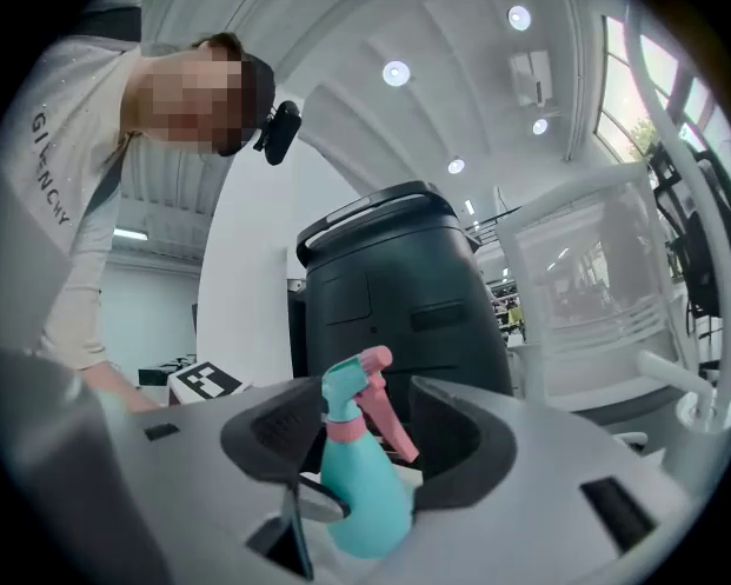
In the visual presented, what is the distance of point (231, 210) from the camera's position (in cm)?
41.8

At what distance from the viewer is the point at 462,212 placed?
5.466m

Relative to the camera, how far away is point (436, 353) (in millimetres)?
336

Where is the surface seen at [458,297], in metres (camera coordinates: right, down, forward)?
(0.196, 0.010, 0.350)

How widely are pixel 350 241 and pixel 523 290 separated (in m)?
0.468

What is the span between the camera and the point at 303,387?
0.254 ft

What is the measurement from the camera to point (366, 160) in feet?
14.400

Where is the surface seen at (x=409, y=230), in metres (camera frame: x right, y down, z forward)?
(0.107, -0.154, 0.418)

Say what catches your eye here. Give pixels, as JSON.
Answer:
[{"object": "pink trigger", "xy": [396, 436]}]

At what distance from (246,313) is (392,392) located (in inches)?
15.66

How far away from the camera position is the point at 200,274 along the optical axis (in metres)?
0.333

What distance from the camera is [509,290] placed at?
14.226ft

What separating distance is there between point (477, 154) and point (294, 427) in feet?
21.348

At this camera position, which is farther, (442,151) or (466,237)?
(442,151)

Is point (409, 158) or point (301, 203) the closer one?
point (301, 203)

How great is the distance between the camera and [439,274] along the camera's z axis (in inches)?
14.64

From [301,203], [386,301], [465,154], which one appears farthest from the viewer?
[465,154]

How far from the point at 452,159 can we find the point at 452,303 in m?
6.130
